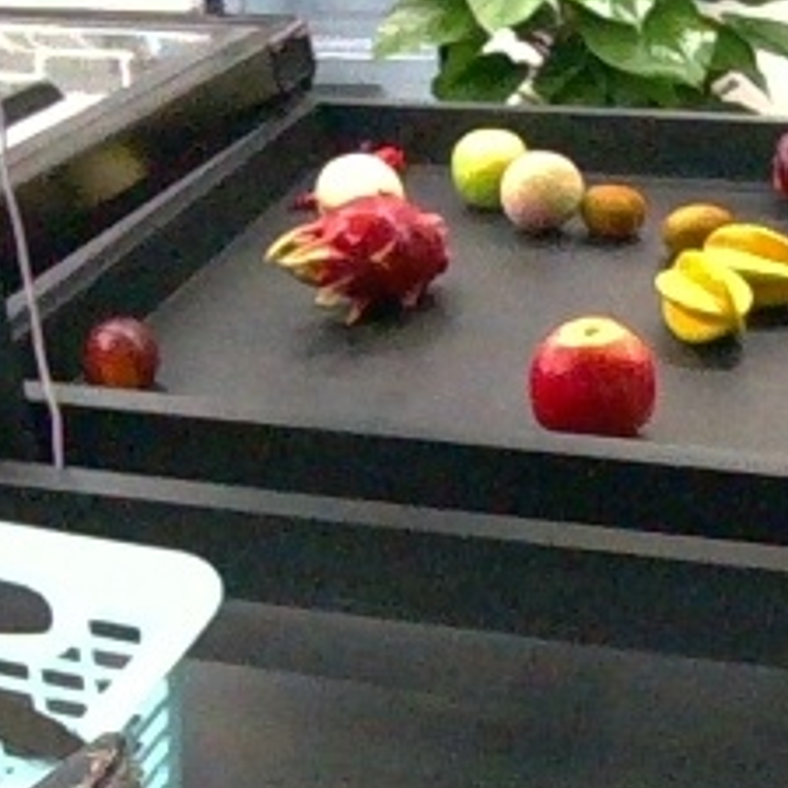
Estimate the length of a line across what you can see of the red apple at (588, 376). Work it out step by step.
True span: about 9.2 cm
Opposite edges: (530, 376), (656, 376)
Span in the image = 656 - 530 = 126 px
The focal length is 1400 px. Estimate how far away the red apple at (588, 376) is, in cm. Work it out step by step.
Distance = focal length * true span / span in the image = 1400 * 9.2 / 126 = 102.2 cm
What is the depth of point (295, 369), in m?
1.148
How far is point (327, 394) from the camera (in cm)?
110.7
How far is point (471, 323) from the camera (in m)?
1.224
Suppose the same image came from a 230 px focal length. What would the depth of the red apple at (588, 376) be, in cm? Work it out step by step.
Distance = focal length * true span / span in the image = 230 * 9.2 / 126 = 16.8 cm
